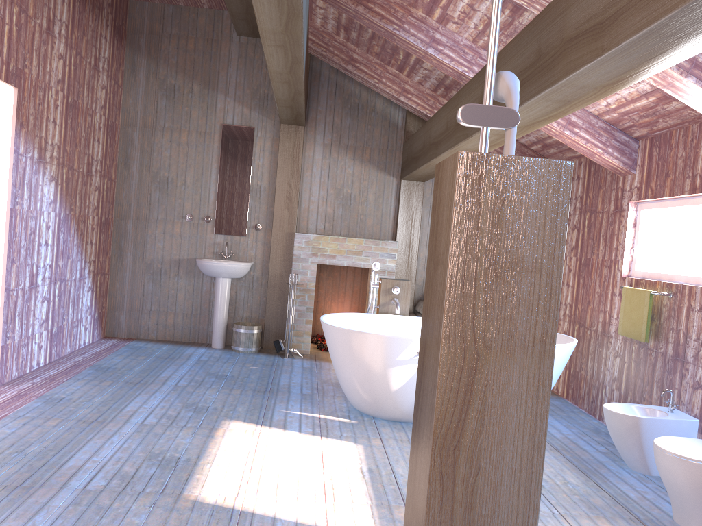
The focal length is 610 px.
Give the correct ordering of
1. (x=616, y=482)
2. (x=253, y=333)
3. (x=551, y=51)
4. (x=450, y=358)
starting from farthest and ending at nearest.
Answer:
1. (x=253, y=333)
2. (x=616, y=482)
3. (x=551, y=51)
4. (x=450, y=358)

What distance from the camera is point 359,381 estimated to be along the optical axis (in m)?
4.27

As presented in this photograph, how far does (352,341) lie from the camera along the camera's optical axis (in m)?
4.20

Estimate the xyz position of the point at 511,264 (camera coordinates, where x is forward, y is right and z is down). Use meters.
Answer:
(1.33, 0.35, 0.00)

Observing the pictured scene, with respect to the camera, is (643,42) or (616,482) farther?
(616,482)

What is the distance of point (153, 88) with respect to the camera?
656 cm

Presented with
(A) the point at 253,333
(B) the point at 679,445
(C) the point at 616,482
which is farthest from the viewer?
(A) the point at 253,333

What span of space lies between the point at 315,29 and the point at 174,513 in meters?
4.76

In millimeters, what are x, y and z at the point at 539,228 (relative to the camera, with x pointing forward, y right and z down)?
(1330, 413, -76)

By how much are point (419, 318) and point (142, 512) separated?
3062 millimetres

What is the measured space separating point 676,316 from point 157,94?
5401mm

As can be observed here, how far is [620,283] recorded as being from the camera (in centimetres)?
473

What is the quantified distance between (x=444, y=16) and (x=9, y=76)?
307 cm

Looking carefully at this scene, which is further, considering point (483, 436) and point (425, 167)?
point (425, 167)

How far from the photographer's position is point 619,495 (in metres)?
3.32

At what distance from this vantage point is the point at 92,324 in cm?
622

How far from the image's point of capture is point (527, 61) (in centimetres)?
290

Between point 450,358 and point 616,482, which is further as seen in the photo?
point 616,482

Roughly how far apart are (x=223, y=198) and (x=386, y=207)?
1.80m

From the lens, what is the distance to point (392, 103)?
22.1ft

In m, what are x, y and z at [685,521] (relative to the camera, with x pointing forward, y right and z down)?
(2.95, 1.62, 1.25)

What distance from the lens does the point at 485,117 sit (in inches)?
62.5

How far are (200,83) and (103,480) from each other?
4.73 meters
